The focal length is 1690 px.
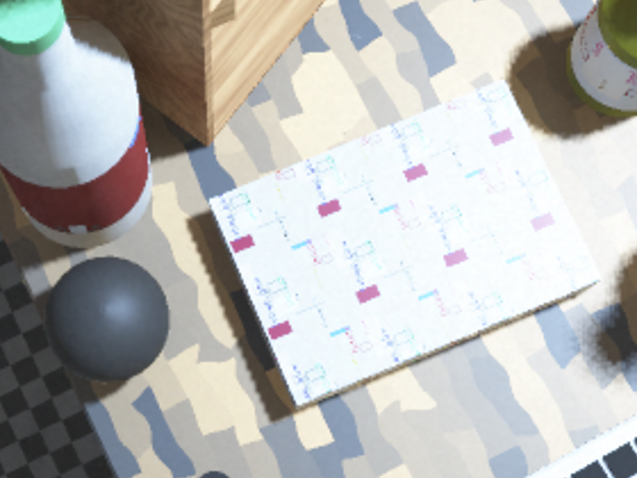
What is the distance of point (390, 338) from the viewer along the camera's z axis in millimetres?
903

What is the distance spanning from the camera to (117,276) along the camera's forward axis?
86.8 centimetres

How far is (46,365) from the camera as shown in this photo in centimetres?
170.6

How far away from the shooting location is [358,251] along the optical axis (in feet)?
2.988

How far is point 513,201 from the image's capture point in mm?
920

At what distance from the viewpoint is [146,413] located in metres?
0.916

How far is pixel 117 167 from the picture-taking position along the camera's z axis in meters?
0.796

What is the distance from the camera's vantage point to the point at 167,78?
868mm

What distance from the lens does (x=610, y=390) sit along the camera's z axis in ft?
3.058
